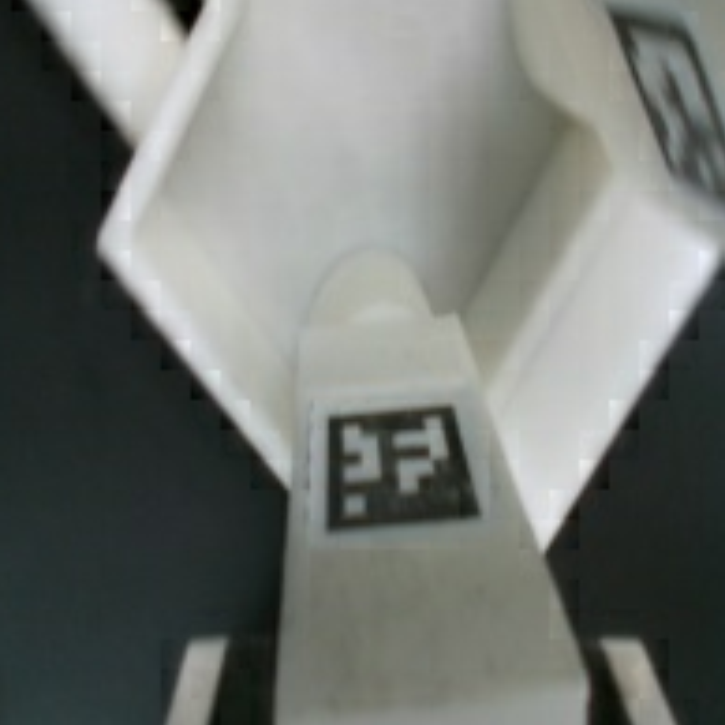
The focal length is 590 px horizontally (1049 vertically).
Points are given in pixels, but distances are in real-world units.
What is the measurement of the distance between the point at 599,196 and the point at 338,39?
0.06 metres

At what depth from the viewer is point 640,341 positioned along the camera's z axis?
0.12m

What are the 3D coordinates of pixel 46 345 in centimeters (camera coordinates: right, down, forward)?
(-7.2, -0.2, 13.7)

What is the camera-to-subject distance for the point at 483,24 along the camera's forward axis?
13.1cm

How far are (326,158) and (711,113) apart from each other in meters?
0.08

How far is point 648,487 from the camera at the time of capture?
16.0cm

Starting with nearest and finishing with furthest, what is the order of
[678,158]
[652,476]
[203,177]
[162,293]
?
[678,158]
[162,293]
[203,177]
[652,476]

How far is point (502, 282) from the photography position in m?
0.14

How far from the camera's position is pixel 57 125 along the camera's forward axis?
128 millimetres

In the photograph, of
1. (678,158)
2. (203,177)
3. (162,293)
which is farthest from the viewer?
(203,177)

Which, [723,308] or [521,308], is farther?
[723,308]

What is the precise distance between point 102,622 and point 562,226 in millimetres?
124

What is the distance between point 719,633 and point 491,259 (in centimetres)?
9.9

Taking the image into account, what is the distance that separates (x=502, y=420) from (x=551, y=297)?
1.7 cm

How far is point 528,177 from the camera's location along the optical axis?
13.9 cm

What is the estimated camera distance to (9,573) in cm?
14.7

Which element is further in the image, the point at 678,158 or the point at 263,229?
the point at 263,229

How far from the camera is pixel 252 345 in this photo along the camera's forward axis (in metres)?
0.13

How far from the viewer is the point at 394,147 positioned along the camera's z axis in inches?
5.32

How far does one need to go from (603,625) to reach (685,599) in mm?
25

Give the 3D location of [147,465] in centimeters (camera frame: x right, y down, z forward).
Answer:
(-5.2, 1.4, 14.5)

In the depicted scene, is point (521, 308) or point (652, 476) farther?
point (652, 476)

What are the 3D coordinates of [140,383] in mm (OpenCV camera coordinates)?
(-52, 3, 141)
